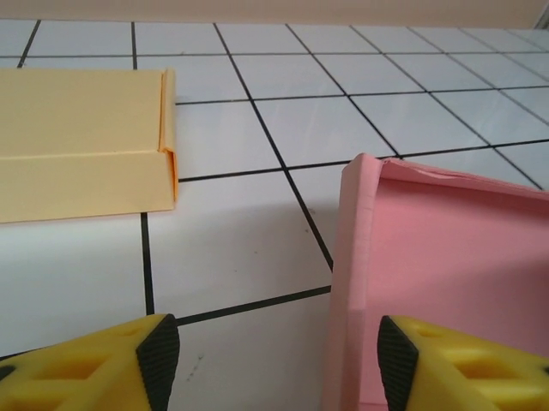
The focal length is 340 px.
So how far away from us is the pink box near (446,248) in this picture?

About 157 mm from the camera.

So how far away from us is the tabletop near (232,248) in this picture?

About 195 mm from the camera.

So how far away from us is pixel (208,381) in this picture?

About 145 mm from the camera.

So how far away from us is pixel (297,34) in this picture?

About 443 mm from the camera.

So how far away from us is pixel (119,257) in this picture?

About 182 mm from the camera.

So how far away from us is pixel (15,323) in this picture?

About 152 mm from the camera.

